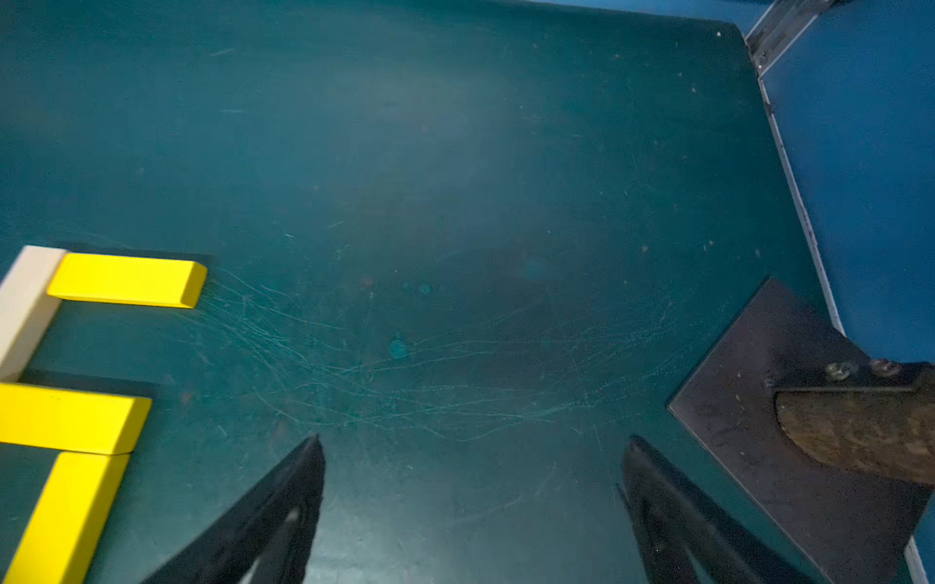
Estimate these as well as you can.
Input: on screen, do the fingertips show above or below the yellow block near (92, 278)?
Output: below
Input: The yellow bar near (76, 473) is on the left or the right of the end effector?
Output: left
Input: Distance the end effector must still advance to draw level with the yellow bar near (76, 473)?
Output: 6.1 centimeters
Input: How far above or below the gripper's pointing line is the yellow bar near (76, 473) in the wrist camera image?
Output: down 9.3 centimeters
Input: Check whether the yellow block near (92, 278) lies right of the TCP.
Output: no
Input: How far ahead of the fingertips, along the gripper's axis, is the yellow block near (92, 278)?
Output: 14.5 centimeters
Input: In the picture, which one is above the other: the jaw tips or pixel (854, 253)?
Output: pixel (854, 253)
